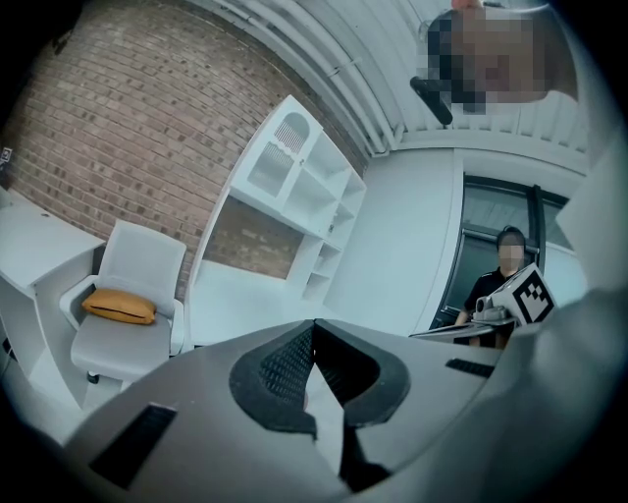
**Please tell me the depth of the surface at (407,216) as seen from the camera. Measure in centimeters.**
approx. 125.6 cm

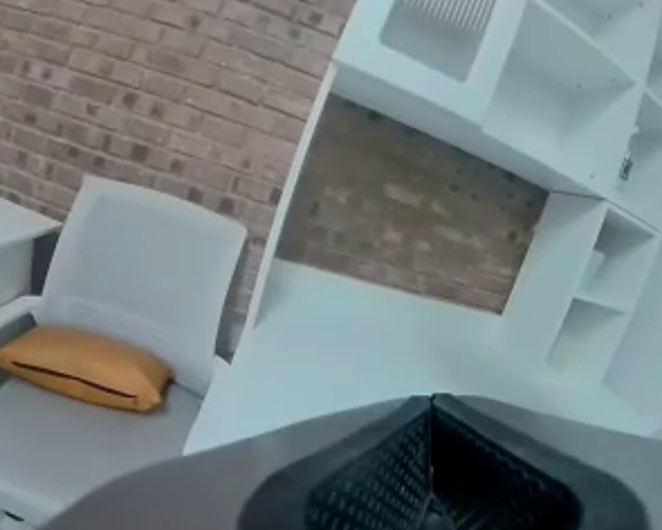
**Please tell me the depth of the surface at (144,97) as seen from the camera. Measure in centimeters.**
approx. 78.3 cm

